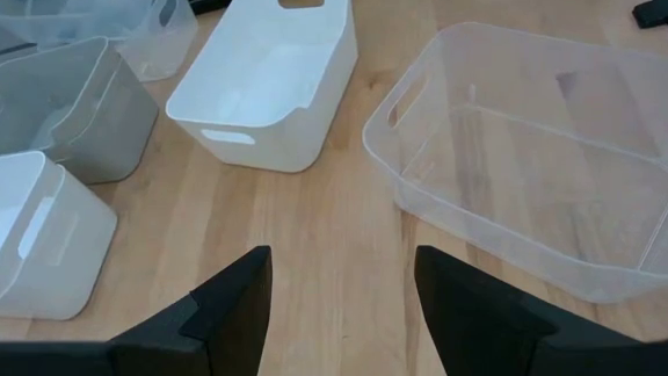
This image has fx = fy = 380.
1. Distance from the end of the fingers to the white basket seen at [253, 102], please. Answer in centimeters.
About 36.6 cm straight-line.
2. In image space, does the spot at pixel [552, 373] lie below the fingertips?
Yes.
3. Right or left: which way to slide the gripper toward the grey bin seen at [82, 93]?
Left, no doubt.
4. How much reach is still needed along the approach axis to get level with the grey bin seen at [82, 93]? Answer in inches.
About 11.5 in, forward only.
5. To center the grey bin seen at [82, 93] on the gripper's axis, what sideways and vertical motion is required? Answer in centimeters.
Shift 23.9 cm to the left and 2.9 cm up.
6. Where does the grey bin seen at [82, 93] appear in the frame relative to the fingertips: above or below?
The grey bin seen at [82, 93] appears above the fingertips in the frame.
